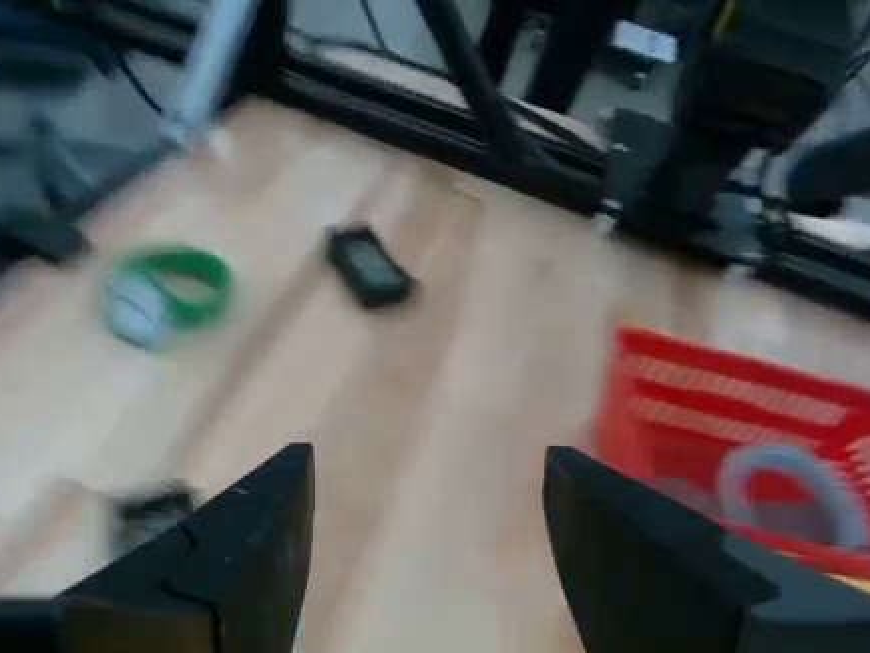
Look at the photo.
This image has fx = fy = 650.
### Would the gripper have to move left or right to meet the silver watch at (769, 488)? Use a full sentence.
Relative to my fingers, the silver watch at (769, 488) is on my right.

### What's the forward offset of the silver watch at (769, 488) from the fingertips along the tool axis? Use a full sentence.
The remaining forward travel before the fingers are even with the silver watch at (769, 488) is 18.3 centimeters.

